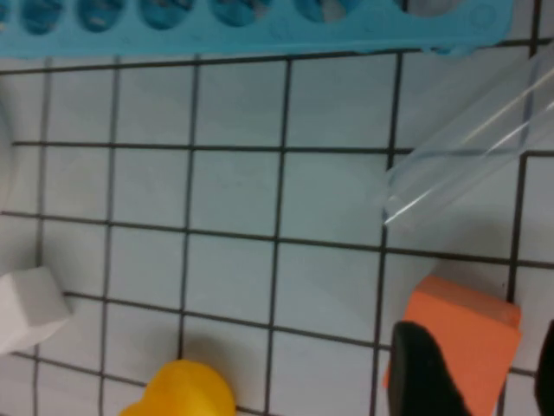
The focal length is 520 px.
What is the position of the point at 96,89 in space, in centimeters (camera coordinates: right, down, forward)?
(-10.0, -7.1, 30.2)

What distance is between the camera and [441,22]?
0.179 metres

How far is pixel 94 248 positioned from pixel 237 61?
0.438 ft

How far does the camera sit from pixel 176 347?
0.914 feet

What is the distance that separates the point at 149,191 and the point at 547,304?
19.7 centimetres

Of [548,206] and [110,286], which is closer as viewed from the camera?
[548,206]

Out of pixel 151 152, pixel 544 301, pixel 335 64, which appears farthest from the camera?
pixel 151 152

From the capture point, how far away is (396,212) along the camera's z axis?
229 mm

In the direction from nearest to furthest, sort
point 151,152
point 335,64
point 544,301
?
point 544,301 < point 335,64 < point 151,152

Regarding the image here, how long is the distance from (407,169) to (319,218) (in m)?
0.045

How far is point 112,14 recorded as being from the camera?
0.247m

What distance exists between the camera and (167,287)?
0.280 meters

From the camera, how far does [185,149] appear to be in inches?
10.86

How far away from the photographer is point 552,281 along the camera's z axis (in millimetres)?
203

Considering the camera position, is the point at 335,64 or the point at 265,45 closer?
the point at 265,45

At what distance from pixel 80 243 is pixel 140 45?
129mm

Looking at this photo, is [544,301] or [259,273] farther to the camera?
[259,273]

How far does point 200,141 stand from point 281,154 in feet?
0.154

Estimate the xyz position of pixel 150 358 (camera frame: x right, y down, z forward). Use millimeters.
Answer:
(-65, 78, 286)

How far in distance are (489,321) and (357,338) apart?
0.229ft

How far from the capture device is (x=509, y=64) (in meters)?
0.211

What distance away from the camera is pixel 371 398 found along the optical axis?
23.4 centimetres

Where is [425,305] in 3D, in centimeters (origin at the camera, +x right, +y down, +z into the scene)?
(5.7, 3.4, 19.3)
